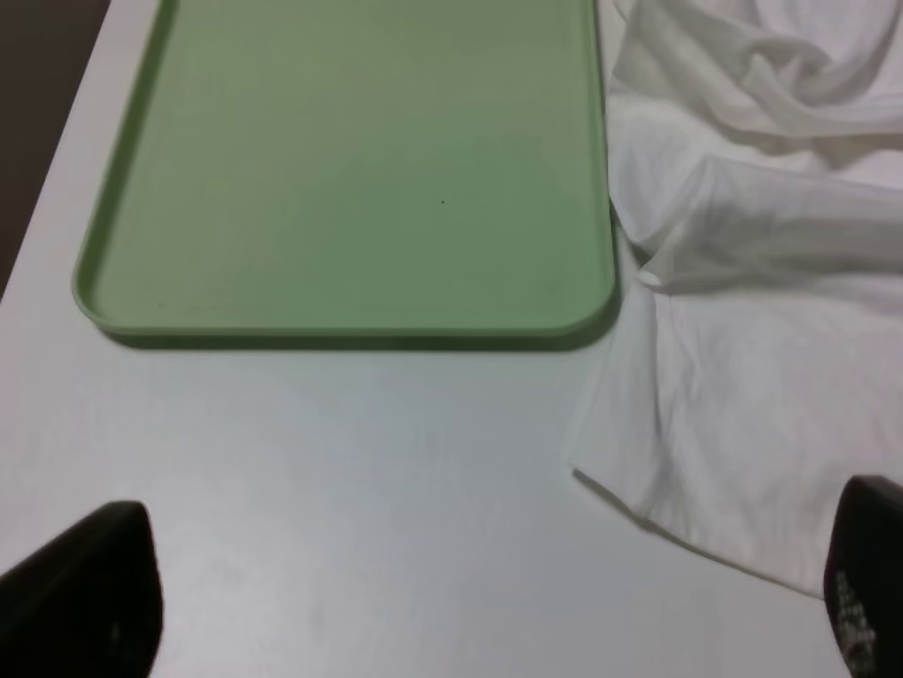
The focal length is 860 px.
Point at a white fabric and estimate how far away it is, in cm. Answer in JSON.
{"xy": [748, 389], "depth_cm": 39.0}
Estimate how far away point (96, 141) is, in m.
0.484
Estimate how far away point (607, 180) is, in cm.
45.4
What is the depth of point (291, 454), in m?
0.382
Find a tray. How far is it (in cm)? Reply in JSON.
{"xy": [336, 168], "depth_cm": 46.4}
